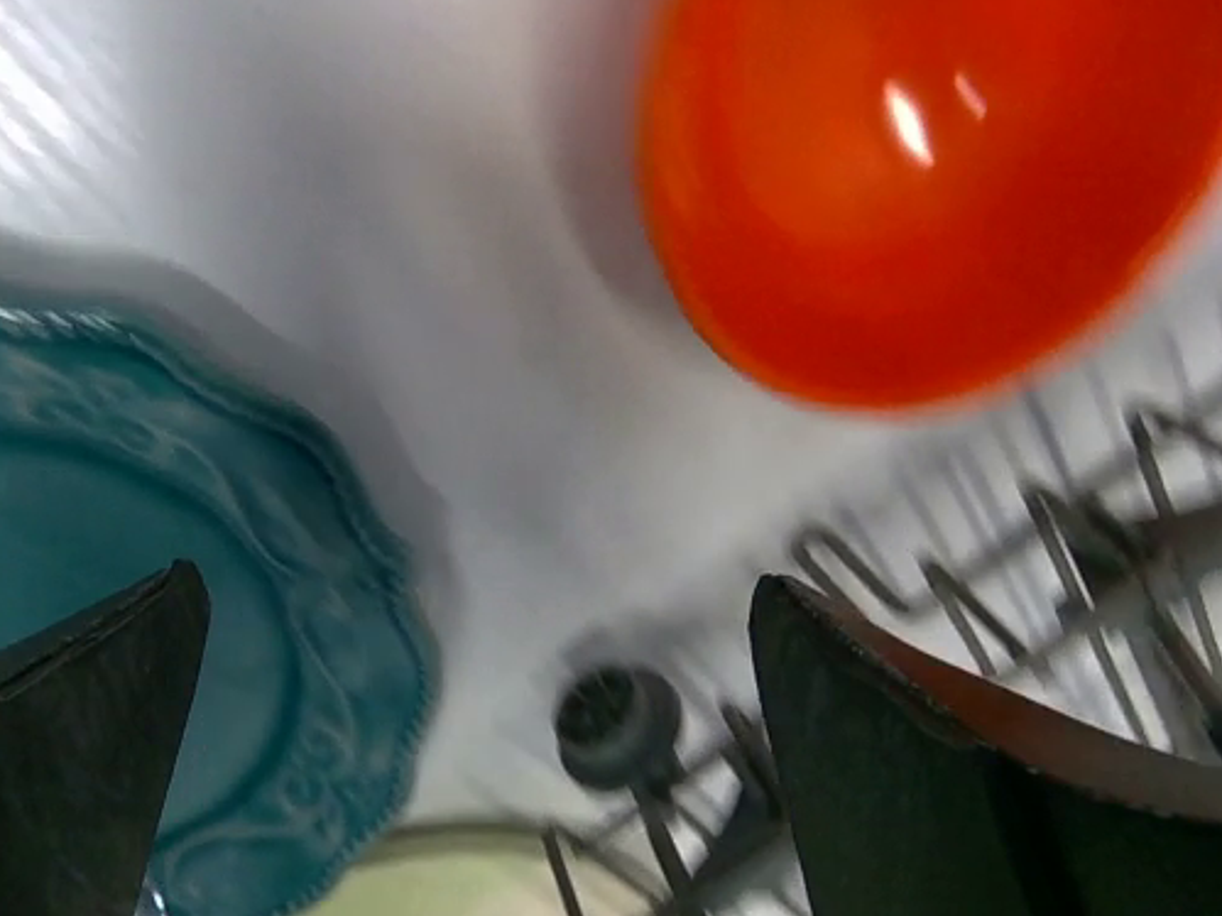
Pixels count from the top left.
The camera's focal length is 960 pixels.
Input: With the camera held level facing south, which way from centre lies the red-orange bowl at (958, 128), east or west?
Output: west
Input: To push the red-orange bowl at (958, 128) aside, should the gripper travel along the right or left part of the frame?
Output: right
